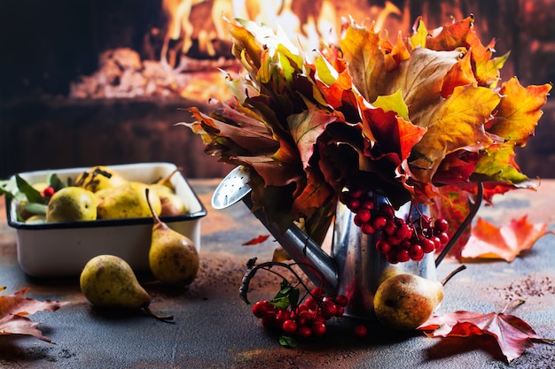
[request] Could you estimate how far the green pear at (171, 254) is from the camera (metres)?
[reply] Roughly 1.155m.
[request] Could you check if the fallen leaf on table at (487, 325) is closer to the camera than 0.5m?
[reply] No.
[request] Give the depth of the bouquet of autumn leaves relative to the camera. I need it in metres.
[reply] Roughly 0.961m.
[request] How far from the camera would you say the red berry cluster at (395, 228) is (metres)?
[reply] Roughly 1.000m.
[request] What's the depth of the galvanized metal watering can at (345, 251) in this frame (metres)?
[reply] Roughly 1.065m.
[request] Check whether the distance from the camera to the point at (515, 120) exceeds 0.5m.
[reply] Yes.
